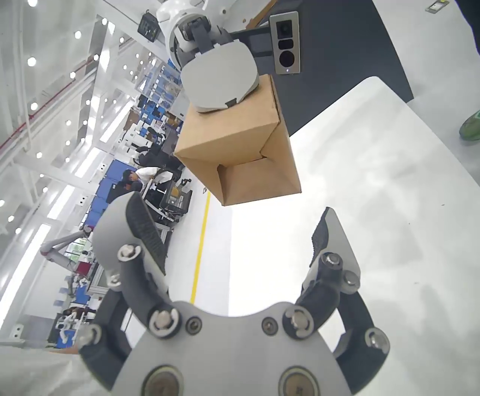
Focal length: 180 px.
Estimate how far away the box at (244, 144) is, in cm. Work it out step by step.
Actual size ≈ 8.2 cm
Endpoints: (182, 162), (287, 132)
Size in pixels = sqrt((287 - 182)^2 + (162 - 132)^2) = 109 px
Depth = focal length * actual size / size in pixels = 180 * 8.2 / 109 = 13.5 cm
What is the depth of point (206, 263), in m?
2.014
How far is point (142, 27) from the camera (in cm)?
501.0
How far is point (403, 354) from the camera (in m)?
0.224
